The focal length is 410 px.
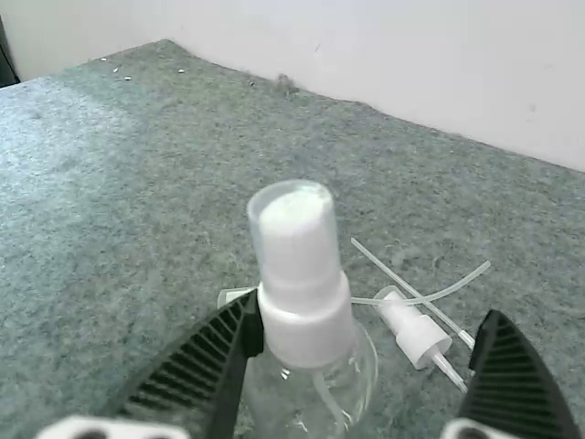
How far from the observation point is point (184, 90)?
16.86 inches

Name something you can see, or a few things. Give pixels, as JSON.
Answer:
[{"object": "upright spray-topped bottle", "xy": [303, 312]}]

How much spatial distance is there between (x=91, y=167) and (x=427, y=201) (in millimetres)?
266

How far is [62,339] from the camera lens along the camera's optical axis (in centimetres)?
22.8

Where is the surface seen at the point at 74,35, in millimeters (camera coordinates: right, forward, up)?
(-355, 687, 301)

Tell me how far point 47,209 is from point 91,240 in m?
0.057

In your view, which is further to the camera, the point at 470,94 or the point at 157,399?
the point at 470,94

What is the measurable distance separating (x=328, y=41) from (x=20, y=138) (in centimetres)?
29.9

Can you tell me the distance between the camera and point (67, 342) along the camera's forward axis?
8.93 inches

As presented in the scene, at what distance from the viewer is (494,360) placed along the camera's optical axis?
97 mm

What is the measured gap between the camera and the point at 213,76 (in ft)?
1.466

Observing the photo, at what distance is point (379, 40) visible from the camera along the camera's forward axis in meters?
0.352

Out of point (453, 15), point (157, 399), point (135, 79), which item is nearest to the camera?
point (157, 399)

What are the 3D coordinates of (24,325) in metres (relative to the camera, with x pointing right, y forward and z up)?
(-0.150, 0.235, -0.061)

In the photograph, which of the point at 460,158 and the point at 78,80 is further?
the point at 78,80

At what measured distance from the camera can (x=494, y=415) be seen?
8.2 centimetres

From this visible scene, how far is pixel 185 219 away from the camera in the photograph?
290 millimetres

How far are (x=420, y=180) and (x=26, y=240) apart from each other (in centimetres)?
27.9
